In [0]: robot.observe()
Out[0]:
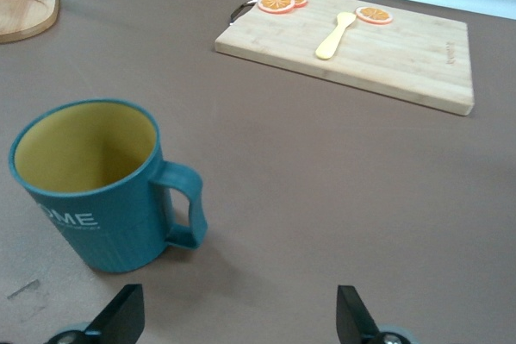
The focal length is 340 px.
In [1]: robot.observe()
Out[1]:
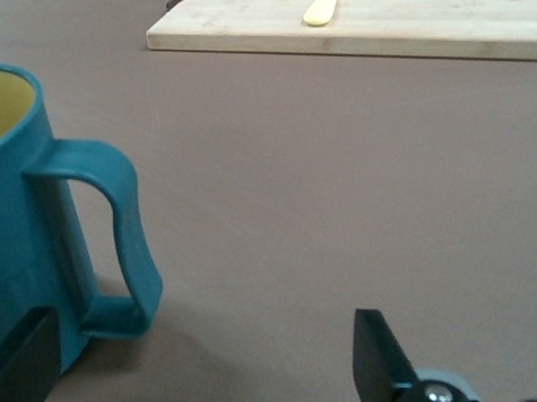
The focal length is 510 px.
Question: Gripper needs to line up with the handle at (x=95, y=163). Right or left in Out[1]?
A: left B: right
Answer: A

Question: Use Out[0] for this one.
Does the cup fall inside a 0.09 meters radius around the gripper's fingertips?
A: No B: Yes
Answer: A

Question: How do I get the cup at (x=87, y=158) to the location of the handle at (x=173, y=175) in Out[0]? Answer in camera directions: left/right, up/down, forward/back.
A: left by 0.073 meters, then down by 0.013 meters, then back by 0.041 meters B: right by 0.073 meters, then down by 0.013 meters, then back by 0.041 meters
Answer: B

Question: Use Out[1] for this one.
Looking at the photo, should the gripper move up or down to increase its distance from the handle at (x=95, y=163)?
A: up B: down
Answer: B

